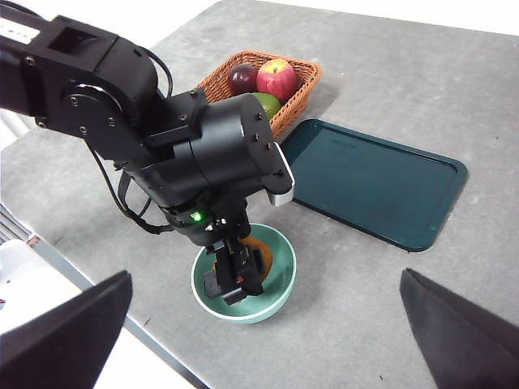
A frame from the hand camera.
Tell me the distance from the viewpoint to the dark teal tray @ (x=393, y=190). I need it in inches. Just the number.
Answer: 19.8
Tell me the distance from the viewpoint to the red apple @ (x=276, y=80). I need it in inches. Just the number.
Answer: 23.7
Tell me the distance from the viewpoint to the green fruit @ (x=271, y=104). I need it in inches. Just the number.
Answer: 23.1
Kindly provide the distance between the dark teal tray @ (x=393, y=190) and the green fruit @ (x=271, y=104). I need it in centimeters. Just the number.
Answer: 23.3
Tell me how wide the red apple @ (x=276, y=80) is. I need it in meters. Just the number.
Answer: 0.071
